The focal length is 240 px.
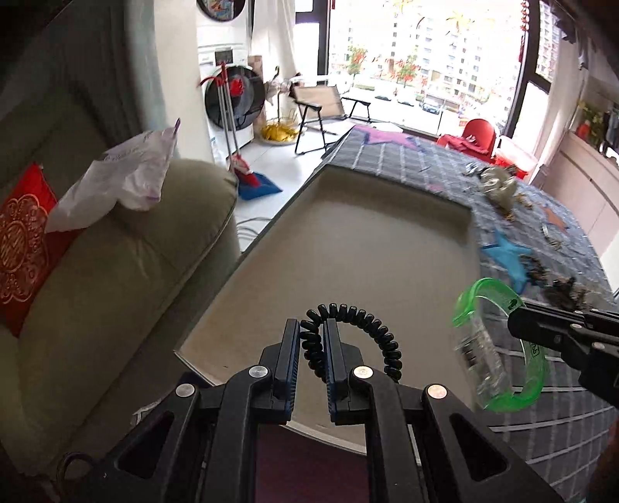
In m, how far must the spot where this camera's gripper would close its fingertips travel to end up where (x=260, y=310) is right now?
0.077

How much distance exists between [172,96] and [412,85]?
1857 millimetres

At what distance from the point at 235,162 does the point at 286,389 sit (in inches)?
50.65

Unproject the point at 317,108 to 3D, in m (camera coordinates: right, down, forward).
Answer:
(0.034, -0.905, 1.171)

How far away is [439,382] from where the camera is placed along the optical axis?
0.155 metres

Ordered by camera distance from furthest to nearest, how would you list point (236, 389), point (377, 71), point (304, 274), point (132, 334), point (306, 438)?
point (377, 71), point (132, 334), point (304, 274), point (306, 438), point (236, 389)

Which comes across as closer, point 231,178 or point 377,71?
point 231,178

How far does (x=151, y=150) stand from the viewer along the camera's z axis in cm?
38.0

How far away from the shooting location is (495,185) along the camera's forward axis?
0.328m

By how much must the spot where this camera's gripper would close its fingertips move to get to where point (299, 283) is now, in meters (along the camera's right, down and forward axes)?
(-0.011, -0.018, 0.085)

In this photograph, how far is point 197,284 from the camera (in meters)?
0.445

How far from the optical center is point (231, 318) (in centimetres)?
18.0

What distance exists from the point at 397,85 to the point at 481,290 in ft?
7.220

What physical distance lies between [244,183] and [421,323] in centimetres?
122.4

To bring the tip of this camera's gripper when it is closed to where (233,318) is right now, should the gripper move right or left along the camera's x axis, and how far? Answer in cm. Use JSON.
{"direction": "left", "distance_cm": 6.2}

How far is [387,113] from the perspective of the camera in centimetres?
176.3

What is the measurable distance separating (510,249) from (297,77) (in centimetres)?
168.7

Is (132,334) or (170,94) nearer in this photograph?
(132,334)

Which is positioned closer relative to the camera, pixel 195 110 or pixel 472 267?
pixel 472 267

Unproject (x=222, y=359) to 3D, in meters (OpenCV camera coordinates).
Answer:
(-0.068, 0.072, 0.162)

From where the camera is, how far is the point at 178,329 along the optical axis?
41.7 cm

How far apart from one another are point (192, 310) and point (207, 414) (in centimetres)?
43.4

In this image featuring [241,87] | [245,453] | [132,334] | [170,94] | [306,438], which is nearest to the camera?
[245,453]

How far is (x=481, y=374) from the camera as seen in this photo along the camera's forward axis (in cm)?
7.4

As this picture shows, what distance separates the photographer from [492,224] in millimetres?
297

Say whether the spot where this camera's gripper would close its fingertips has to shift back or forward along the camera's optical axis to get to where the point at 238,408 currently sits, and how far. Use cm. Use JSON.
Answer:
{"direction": "back", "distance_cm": 6.9}

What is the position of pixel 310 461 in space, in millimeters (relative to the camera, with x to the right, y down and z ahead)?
(-1, 135, 122)
